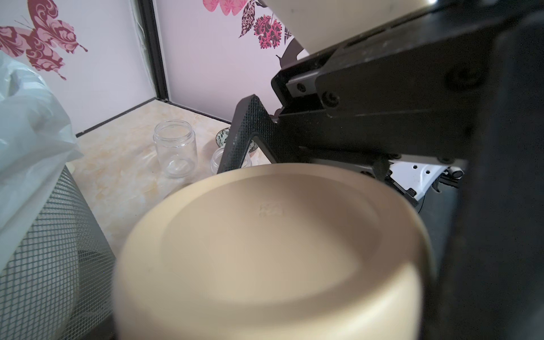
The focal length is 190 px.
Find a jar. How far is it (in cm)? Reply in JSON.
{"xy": [182, 161], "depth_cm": 42.7}
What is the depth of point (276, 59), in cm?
60.1
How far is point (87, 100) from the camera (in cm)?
54.4
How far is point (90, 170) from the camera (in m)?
0.403
